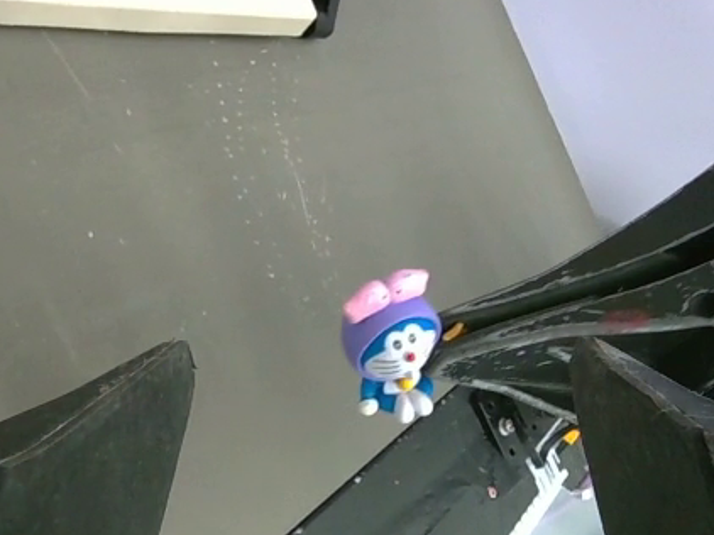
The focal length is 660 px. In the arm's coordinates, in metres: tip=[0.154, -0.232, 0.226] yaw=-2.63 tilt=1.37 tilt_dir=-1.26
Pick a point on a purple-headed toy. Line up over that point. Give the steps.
Purple-headed toy: at (389, 324)
Spot straight below the gripper: (49, 455)
Gap right in the picture ≈ 0.021 m
Gap up in the picture ≈ 0.017 m
Picture right, in the arm's axes = (cos(yaw), sin(yaw)) = (cos(-2.63), sin(-2.63)) = (-0.872, -0.490)
Picture up, in the arm's axes = (-sin(yaw), cos(yaw)) = (0.490, -0.872)
Move = gap right * picture right + gap up * picture up = 0.021 * (-0.872, -0.490) + 0.017 * (0.490, -0.872) = (-0.010, -0.025) m
Goal = tip + move = (0.154, -0.232) + (-0.010, -0.025) = (0.144, -0.257) m
Length of the move = sqrt((-0.010)^2 + (-0.025)^2) = 0.027 m
Lined up before moving (within 0.02 m)? 0.027 >= 0.02, so no
